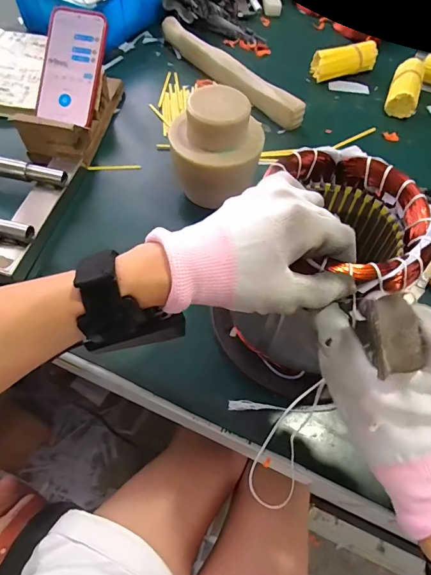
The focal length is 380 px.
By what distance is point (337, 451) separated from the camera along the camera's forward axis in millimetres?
355

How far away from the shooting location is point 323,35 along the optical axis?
0.752 metres

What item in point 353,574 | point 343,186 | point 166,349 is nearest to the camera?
point 343,186

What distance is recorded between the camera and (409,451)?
22.5 cm

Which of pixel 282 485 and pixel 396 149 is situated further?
pixel 396 149

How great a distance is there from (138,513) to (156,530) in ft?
0.100

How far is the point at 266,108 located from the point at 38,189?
1.170 feet

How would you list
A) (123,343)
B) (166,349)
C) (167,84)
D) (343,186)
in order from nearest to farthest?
1. (123,343)
2. (343,186)
3. (166,349)
4. (167,84)

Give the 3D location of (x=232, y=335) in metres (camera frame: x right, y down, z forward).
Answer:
(0.018, 0.050, 0.399)

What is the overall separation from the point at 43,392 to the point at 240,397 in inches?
33.17

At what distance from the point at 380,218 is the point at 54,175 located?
0.380 metres

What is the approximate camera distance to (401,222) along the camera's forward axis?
305 millimetres

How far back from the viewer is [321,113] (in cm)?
63.5

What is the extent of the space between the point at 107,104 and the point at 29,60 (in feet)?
0.600

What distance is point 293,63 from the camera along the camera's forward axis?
69.4 cm

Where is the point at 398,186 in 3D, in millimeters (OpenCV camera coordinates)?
(143, -79, 296)

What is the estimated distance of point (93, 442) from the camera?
1010mm

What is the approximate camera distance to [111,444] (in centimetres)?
102.2

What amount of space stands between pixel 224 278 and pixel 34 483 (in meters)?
0.993

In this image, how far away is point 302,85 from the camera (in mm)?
671

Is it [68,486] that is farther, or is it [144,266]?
[68,486]

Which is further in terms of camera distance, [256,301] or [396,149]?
[396,149]

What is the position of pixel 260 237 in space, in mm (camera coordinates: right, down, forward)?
(26, -29, 221)
